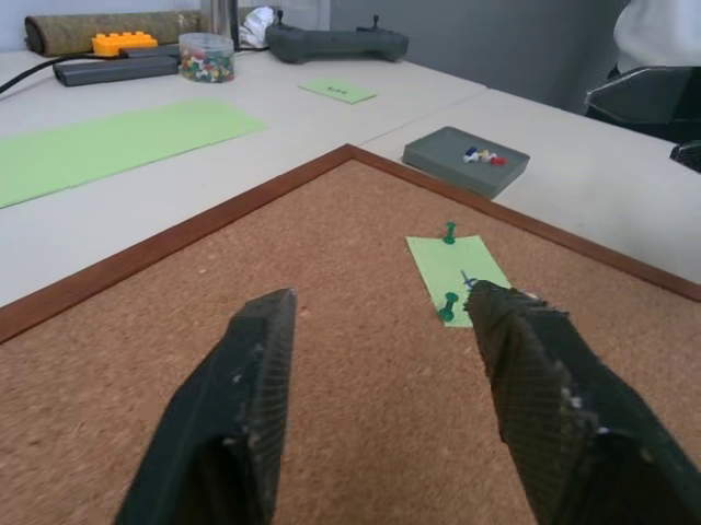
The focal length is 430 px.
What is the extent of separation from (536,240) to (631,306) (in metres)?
0.070

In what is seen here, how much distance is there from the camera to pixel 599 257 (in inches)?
10.82

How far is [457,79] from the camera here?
26.37 inches

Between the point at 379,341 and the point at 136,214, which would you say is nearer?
the point at 379,341

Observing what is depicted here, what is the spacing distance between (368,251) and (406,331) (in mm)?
64

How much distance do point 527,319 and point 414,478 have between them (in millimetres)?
94

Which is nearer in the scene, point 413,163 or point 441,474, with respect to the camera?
point 441,474

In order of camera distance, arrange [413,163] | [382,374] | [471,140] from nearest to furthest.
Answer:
[382,374]
[413,163]
[471,140]

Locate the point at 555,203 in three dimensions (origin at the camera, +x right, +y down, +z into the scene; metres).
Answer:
(0.169, -0.050, 0.354)

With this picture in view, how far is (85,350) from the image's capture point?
0.171 meters

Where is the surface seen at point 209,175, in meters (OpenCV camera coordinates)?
(-0.100, -0.063, 0.308)

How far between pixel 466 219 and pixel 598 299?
0.095 m

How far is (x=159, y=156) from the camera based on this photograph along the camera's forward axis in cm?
32.1

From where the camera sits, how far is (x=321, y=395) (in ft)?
0.558

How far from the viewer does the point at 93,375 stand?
6.40 inches

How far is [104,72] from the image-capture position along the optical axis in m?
0.428

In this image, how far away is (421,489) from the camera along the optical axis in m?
0.146

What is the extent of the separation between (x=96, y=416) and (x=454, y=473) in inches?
5.00

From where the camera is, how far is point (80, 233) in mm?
237

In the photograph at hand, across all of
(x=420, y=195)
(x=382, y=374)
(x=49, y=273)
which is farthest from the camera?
(x=420, y=195)

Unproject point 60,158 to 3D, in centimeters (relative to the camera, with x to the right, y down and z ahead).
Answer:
(-20.3, -7.5, 30.0)

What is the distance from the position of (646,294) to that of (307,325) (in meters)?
0.202

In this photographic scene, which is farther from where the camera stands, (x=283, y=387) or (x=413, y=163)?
(x=413, y=163)
